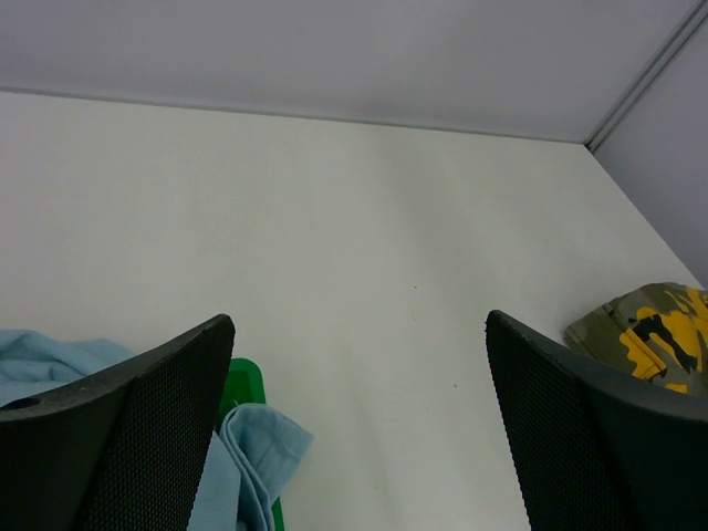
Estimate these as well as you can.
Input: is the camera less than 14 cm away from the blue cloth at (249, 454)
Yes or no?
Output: No
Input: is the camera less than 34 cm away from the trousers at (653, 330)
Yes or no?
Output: No
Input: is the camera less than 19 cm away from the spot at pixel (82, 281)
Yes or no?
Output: No
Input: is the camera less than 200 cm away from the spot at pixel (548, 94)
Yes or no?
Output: Yes
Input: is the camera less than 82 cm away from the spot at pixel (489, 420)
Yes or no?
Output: Yes
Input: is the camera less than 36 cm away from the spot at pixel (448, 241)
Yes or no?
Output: No
